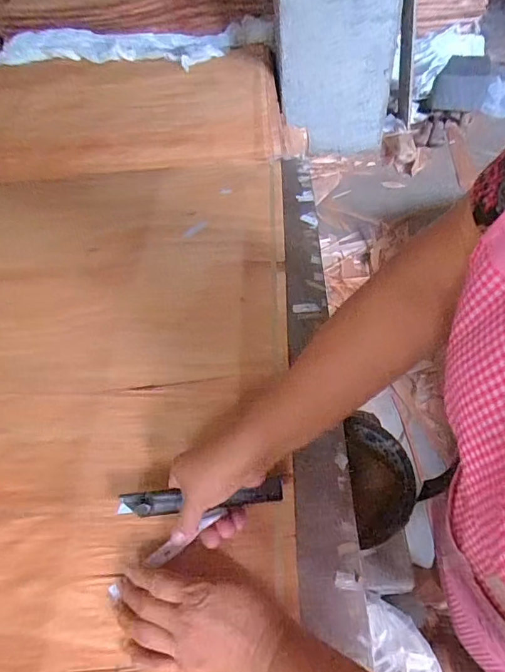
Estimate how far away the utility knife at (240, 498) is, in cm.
41.2
